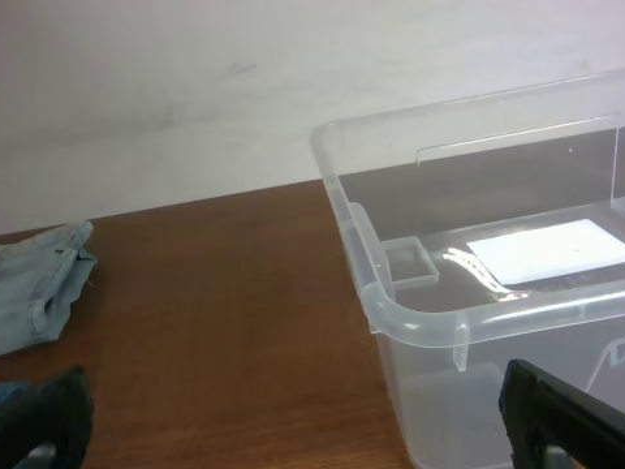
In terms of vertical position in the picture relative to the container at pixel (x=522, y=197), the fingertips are further down.
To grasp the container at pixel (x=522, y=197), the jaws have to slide right.
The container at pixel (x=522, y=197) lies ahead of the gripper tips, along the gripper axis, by 13.2 inches.
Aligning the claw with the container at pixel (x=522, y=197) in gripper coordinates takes 9.0 inches right and 3.2 inches down.
